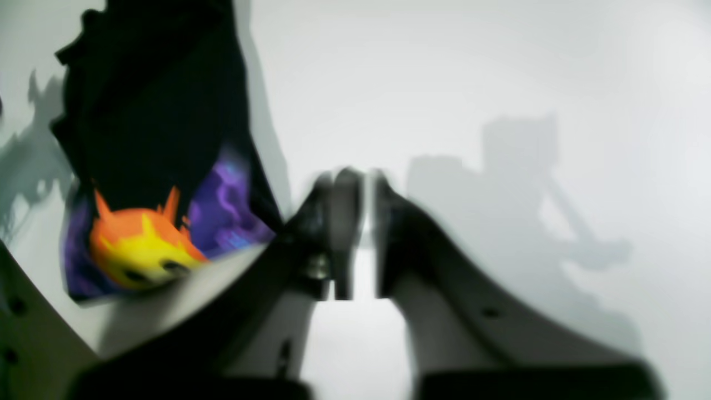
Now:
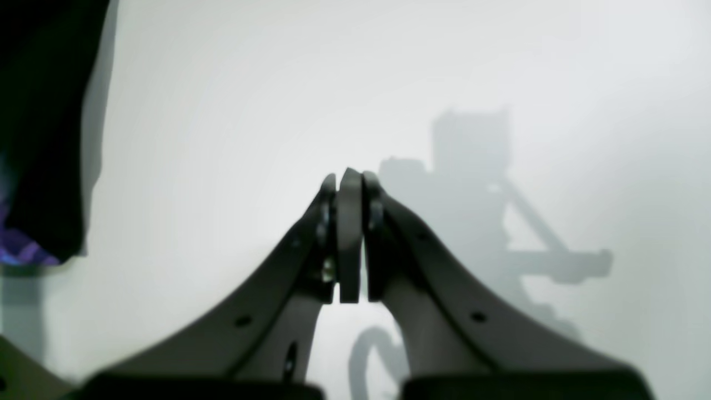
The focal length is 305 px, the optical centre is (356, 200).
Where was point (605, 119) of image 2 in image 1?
[681, 349]
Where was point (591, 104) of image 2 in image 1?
[671, 331]
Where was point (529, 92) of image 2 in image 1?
[613, 301]
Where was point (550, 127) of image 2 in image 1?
[625, 339]
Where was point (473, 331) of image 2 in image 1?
on the gripper
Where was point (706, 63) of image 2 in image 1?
out of view
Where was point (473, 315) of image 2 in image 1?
on the gripper
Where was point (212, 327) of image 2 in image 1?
on the gripper
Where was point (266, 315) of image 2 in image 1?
on the gripper
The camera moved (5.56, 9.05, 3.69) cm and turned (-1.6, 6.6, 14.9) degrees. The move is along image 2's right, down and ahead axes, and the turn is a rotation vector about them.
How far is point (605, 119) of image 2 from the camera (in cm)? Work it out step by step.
Same point in image 1: (681, 349)
Lens distortion: too large to triangulate
Depth by eye ≈ 19.5 cm
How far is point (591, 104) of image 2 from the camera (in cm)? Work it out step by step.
Same point in image 1: (671, 331)
Lens distortion: too large to triangulate
Depth by eye ≈ 19.6 cm
